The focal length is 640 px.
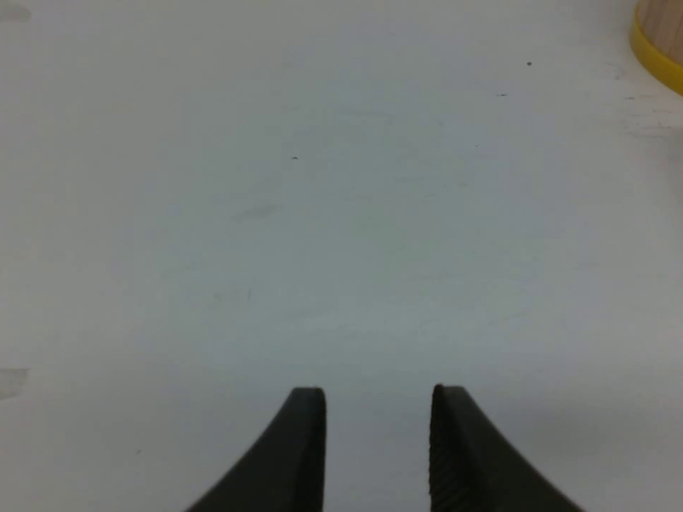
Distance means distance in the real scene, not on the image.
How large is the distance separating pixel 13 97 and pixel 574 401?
389 mm

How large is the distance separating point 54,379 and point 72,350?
0.048ft

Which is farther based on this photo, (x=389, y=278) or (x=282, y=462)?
(x=389, y=278)

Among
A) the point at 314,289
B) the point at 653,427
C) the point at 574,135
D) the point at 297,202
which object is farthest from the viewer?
the point at 574,135

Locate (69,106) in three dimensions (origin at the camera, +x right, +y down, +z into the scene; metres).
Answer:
(-0.175, -0.096, 0.420)

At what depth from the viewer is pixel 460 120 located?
1.320ft

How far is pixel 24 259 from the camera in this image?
12.41 inches

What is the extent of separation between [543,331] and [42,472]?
8.03 inches

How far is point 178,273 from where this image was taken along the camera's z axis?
30.7 cm

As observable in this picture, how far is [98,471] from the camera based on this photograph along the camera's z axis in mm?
233

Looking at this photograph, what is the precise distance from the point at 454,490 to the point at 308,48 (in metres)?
0.430

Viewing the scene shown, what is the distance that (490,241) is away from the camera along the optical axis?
319 millimetres

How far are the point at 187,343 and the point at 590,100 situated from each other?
301 mm

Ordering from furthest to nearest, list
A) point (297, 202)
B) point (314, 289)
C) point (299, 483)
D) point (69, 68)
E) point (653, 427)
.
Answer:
point (69, 68)
point (297, 202)
point (314, 289)
point (653, 427)
point (299, 483)

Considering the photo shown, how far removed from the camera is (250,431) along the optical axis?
0.243 meters

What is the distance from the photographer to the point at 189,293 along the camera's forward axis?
0.976 feet

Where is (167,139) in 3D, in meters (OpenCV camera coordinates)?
(-0.105, -0.070, 0.391)

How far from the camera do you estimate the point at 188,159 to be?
1.232ft

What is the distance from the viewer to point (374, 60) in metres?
0.462

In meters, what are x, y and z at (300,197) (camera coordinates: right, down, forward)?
(-0.022, -0.032, 0.348)

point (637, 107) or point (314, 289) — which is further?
point (637, 107)

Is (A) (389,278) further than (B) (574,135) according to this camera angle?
No

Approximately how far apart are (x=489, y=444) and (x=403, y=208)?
0.829 feet
